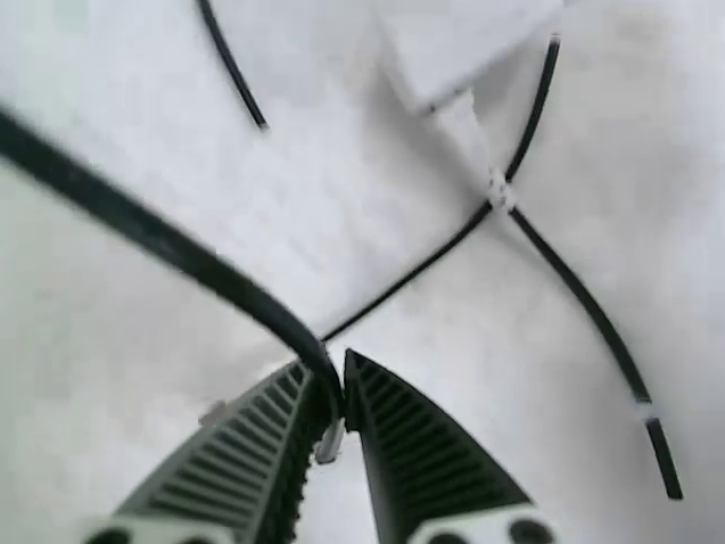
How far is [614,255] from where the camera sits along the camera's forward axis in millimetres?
178

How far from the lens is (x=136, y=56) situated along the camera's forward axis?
0.555 ft

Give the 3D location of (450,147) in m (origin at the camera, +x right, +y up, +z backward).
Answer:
(0.029, 0.042, -0.171)

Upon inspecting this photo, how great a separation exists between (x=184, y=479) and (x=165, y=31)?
0.468ft

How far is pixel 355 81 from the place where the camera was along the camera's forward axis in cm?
16.7

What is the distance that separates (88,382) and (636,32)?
23.0 centimetres

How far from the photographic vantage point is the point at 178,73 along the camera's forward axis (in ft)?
0.56

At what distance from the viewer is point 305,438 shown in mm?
101

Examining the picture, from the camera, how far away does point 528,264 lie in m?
0.18

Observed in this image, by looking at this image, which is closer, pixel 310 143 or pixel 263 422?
pixel 263 422

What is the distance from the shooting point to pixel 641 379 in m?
0.19

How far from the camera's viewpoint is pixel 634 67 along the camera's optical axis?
6.35 inches

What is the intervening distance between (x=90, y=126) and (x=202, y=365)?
0.308 feet

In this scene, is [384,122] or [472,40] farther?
[384,122]

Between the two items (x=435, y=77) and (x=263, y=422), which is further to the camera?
(x=435, y=77)

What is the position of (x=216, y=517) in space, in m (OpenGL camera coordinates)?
(-0.022, -0.037, -0.079)

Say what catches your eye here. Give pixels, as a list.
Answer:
- thick cord (170, 242)

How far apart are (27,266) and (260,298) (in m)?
0.14
